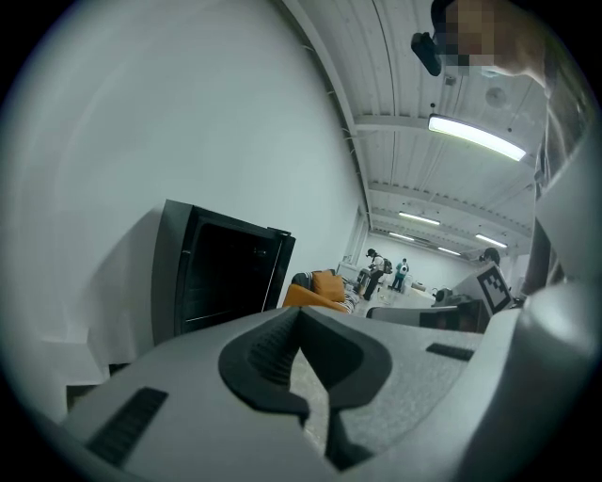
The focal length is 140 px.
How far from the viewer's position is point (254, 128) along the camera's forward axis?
2.296 ft

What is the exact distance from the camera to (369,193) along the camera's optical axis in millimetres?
3197

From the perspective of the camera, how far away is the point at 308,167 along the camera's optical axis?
4.116 ft

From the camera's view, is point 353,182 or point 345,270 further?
point 345,270

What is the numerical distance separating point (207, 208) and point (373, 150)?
101.26 inches

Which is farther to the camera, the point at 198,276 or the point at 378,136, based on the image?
the point at 378,136

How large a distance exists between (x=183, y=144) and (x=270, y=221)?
28.73 inches

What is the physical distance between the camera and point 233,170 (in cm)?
69.8

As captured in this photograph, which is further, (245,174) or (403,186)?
(403,186)

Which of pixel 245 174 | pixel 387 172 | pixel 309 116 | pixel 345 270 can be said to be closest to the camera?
pixel 245 174

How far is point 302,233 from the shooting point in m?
1.490

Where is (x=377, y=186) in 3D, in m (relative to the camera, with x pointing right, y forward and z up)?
(1.762, 2.910, 1.207)

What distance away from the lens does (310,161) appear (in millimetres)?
1265

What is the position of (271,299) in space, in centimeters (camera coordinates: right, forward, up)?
(-12.4, 56.8, -25.6)

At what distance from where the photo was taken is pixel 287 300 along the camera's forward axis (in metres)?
1.519

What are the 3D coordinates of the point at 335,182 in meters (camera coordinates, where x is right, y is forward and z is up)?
(0.478, 1.846, 0.791)

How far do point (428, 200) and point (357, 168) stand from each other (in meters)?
1.719

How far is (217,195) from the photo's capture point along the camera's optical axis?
0.667 metres

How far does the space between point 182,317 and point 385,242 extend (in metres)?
6.529

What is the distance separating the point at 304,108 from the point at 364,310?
354.7 centimetres

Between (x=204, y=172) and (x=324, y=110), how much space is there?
1427 mm

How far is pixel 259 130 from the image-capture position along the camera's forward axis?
0.729 metres

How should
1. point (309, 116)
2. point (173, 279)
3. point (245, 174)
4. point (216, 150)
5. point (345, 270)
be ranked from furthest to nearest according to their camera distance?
1. point (345, 270)
2. point (309, 116)
3. point (245, 174)
4. point (216, 150)
5. point (173, 279)
